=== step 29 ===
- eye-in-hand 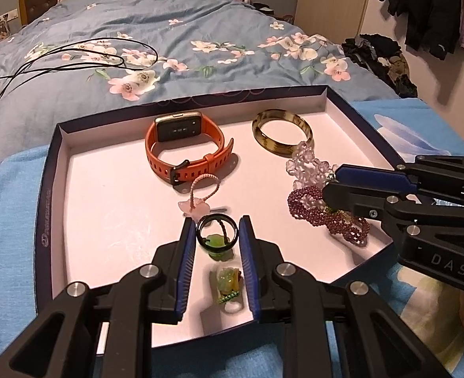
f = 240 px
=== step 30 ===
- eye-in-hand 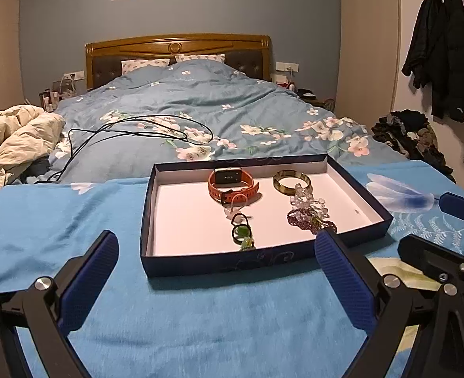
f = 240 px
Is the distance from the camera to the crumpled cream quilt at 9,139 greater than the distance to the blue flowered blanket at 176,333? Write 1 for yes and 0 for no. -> 1
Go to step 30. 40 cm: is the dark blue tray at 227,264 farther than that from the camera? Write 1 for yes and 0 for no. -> 0
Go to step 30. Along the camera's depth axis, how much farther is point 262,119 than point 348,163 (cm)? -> 36.2
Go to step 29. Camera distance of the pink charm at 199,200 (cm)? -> 16.7
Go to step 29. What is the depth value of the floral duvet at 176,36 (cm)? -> 71.8
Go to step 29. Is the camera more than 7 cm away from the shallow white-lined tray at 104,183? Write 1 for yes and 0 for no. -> 1
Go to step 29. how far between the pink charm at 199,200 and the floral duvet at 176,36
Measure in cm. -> 79.1
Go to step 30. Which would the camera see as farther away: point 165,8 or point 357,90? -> point 357,90
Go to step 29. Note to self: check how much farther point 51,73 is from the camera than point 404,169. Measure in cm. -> 21.4
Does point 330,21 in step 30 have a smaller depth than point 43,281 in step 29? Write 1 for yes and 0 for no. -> 0
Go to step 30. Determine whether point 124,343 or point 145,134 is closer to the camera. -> point 124,343
